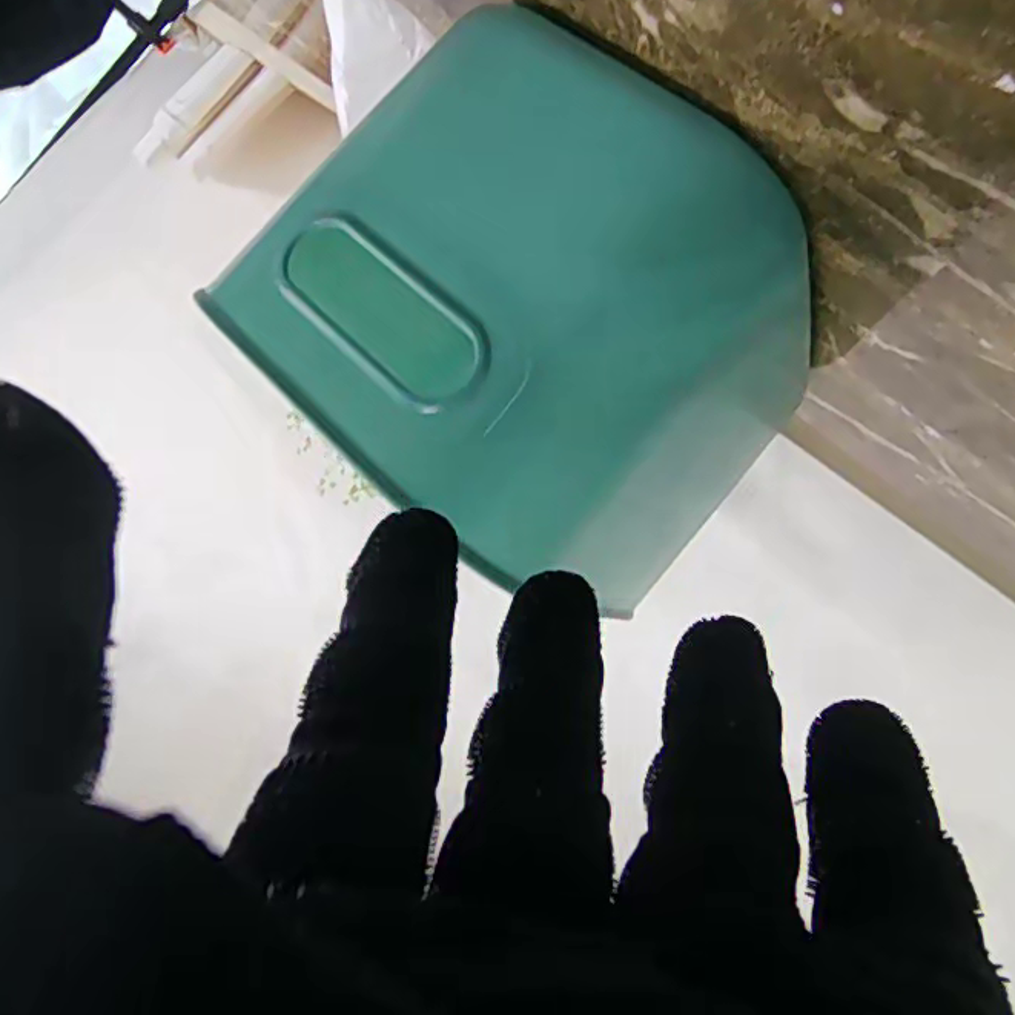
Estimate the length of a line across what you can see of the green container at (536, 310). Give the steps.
Real span ≈ 14.7 cm
Edge pixels: (381, 495), (696, 104)
Span in pixels = √((696 - 381)² + (495 - 104)²) = 502 px
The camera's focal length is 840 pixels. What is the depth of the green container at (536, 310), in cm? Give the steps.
Depth = focal length × real span / span in pixels = 840 × 14.7 / 502 = 24.6 cm
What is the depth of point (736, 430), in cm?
35.1
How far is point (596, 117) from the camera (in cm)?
25.1
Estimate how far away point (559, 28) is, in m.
0.268
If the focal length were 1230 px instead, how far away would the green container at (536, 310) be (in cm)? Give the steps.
Depth = focal length × real span / span in pixels = 1230 × 14.7 / 502 = 36.0 cm
